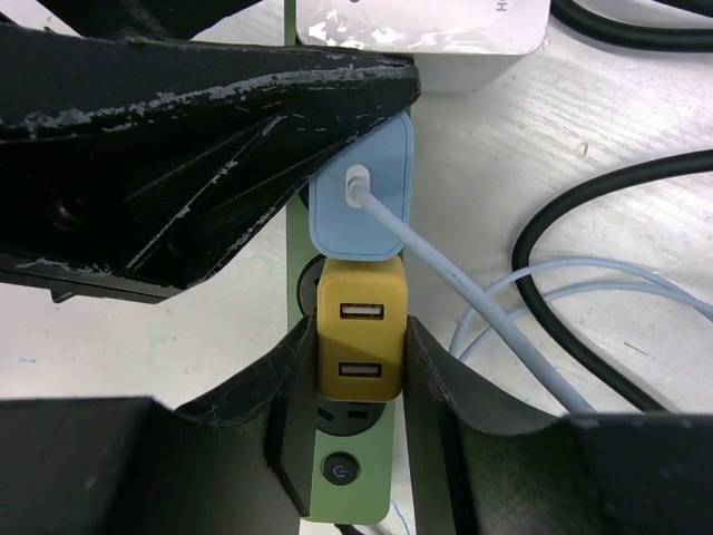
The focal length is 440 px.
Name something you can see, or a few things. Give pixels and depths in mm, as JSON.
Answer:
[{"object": "yellow two-port plug", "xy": [359, 336], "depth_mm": 128}, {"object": "blue plug", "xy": [362, 201], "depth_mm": 116}]

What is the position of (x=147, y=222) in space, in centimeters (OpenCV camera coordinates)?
(-4.7, -1.1, 9.4)

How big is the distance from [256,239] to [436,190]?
9.0 centimetres

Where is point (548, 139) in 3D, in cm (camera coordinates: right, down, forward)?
(7.0, -5.2, 16.8)

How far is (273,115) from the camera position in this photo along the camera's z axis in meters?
0.09

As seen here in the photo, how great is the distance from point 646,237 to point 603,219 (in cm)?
1.8

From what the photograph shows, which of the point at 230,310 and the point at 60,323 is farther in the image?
the point at 60,323

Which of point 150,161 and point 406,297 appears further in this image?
point 406,297

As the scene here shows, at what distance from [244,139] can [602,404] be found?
0.585 ft

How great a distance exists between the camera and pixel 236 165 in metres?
0.10

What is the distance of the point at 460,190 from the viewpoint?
0.595 ft

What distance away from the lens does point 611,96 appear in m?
0.16

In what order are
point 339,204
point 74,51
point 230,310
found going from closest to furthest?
point 74,51
point 339,204
point 230,310

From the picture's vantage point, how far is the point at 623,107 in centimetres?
15.8

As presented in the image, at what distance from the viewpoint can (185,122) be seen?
78 mm

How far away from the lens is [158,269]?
0.338 feet

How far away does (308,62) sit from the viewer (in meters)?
0.09

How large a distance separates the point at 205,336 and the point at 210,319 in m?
0.01
